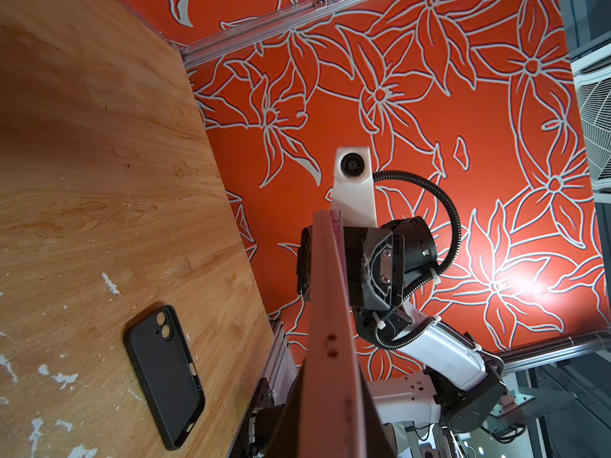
Q1. What length does the black phone case have?
A1. 0.152 metres.

